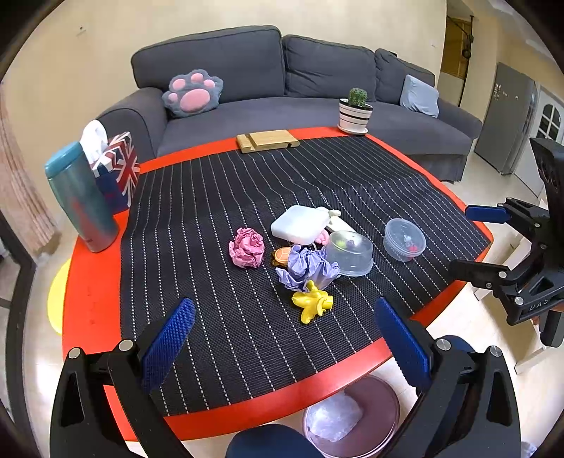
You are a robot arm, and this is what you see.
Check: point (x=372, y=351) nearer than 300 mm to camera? yes
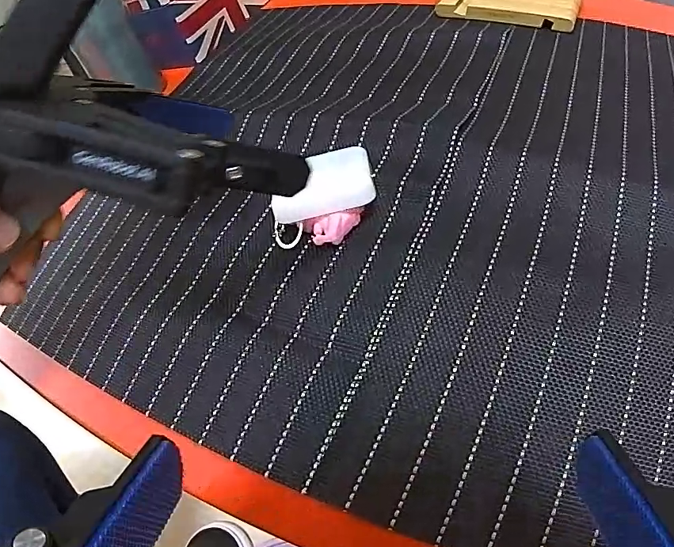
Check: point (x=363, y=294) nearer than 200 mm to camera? no
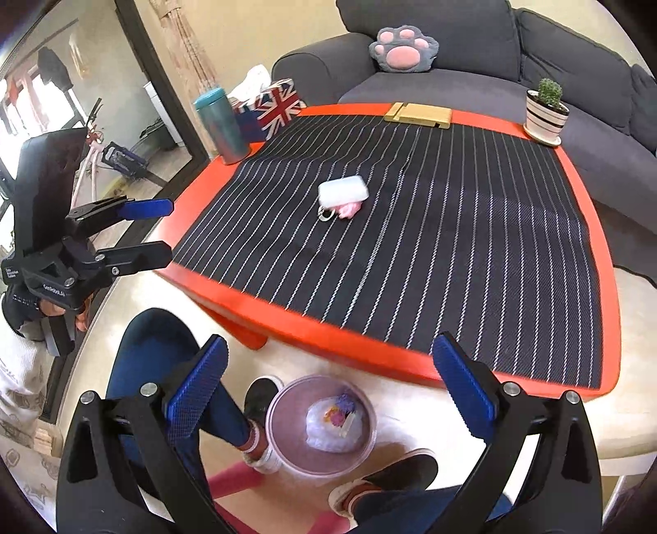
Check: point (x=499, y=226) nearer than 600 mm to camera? yes
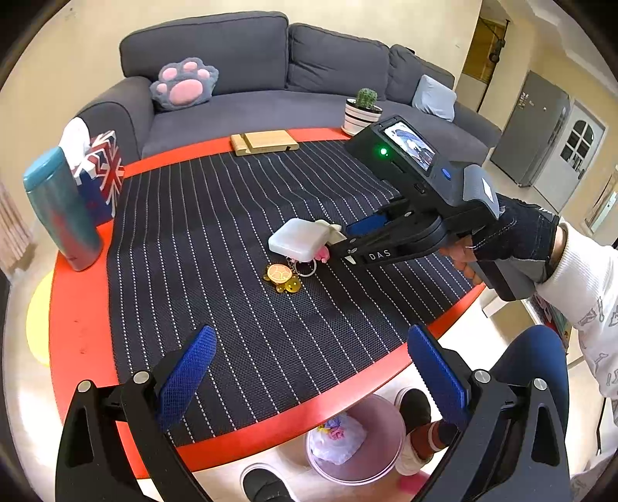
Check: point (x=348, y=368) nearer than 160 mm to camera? no
